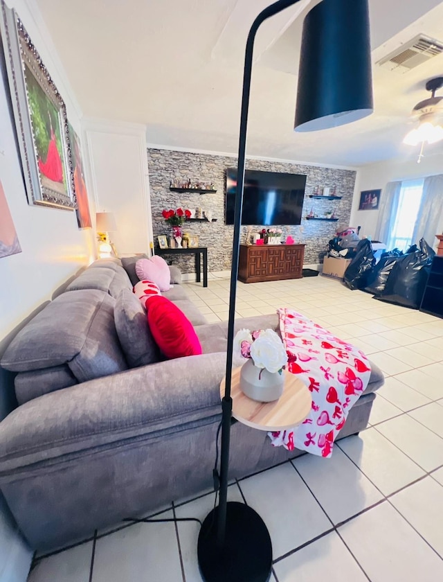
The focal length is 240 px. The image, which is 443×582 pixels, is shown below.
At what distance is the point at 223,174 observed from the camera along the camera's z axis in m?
4.42

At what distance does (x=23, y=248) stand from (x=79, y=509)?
1.06 m

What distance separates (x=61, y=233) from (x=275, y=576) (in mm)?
2117

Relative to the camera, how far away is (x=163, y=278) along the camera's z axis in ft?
8.46

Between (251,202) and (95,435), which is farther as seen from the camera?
(251,202)

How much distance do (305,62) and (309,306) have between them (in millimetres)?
3050

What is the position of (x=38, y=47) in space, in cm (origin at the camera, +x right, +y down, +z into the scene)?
(-112, -148, 144)

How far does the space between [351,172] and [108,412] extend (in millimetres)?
6530

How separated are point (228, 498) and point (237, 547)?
0.20 metres

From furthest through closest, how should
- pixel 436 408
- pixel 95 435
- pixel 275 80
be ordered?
pixel 275 80, pixel 436 408, pixel 95 435

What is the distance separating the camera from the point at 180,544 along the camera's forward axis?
2.93ft

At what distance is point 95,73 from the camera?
2.00 m

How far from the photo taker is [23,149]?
1.09 metres

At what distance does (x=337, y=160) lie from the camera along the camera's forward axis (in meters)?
4.77

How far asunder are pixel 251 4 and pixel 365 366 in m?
2.07

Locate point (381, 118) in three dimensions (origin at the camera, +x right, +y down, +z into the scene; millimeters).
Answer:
(1913, -2061, 2824)

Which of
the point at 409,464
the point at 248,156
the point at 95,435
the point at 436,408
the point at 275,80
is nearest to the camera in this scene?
the point at 95,435

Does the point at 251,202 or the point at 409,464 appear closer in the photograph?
the point at 409,464

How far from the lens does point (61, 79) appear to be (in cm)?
198

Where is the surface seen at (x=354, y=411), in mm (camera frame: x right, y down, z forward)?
(685, 621, 1223)

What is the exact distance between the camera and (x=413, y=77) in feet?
6.68

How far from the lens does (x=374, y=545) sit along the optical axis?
91cm

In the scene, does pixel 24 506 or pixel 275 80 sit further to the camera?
pixel 275 80
